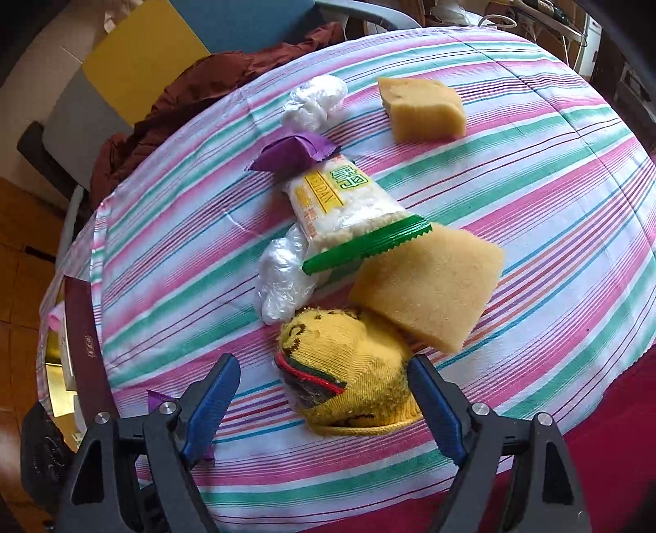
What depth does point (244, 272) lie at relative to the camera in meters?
0.189

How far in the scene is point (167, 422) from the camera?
0.062 metres

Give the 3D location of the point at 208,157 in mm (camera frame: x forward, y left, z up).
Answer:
(245, 133, 151)

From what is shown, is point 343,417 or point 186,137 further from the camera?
point 186,137

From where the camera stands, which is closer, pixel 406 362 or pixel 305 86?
pixel 406 362

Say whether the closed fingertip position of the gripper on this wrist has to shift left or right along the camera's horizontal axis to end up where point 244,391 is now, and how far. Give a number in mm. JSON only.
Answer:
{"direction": "left", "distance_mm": 57}

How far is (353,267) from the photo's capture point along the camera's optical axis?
0.163m

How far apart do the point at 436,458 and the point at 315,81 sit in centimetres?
30.8

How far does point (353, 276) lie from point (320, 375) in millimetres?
77

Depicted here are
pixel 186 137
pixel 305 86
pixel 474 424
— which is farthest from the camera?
pixel 186 137

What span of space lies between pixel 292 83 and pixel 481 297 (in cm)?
31.7

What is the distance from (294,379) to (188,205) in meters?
0.223

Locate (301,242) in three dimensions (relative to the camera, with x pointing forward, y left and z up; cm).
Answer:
(14.4, 1.2, 2.5)

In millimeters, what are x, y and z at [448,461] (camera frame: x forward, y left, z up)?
(112, -76, -106)

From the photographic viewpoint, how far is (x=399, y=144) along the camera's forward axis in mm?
177

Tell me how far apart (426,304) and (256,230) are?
0.474 feet

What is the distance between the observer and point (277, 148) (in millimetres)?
165

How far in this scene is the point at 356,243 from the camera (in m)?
0.112

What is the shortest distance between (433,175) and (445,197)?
0.021 meters

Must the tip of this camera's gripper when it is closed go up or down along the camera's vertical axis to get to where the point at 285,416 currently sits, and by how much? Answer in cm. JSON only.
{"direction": "down", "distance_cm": 5.0}

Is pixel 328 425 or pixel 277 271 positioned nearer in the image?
pixel 328 425

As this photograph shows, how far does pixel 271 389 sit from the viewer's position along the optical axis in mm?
159

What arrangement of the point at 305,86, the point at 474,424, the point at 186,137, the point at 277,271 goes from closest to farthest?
the point at 474,424 < the point at 277,271 < the point at 305,86 < the point at 186,137

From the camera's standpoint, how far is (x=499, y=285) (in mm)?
130

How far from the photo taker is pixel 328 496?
0.126 metres

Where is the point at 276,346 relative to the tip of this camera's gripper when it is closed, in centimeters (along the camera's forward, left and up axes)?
(3.7, 3.2, -0.4)

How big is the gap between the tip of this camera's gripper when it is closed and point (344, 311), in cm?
2.6
